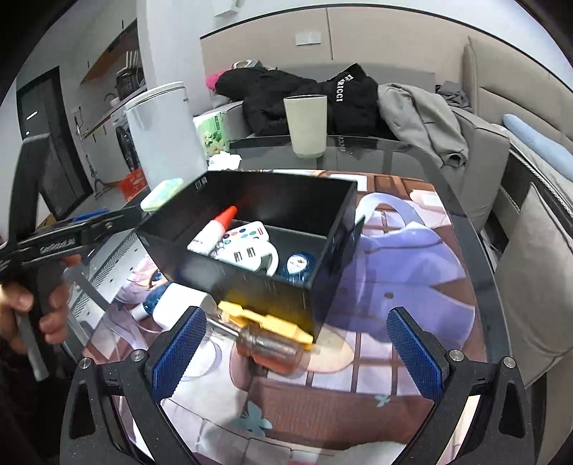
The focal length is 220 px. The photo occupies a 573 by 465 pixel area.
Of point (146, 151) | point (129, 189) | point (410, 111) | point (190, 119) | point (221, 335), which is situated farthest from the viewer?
point (129, 189)

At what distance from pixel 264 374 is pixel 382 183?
0.306 metres

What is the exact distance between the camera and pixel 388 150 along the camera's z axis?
1.442ft

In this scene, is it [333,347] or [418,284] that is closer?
[333,347]

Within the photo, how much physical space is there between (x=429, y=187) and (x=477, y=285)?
0.195 metres

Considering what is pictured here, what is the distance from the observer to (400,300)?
170mm

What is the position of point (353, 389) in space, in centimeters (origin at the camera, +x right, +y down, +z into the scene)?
(3.8, 9.6, 12.3)

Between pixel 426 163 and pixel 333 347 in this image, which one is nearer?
pixel 333 347

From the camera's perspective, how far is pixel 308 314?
122mm

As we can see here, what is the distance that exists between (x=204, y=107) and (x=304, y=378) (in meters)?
1.873

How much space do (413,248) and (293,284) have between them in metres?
0.165

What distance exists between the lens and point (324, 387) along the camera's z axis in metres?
0.127

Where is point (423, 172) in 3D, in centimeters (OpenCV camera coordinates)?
(24.0, -14.3, 34.9)

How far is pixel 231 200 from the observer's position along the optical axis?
25.3 cm

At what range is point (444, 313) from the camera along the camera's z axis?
0.502 feet

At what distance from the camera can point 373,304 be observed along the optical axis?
0.171 m

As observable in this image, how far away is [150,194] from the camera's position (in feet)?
1.010

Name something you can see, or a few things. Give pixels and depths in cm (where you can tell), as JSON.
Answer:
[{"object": "glass desk", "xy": [412, 157]}, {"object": "printed mat", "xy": [412, 257], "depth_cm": 20.3}]
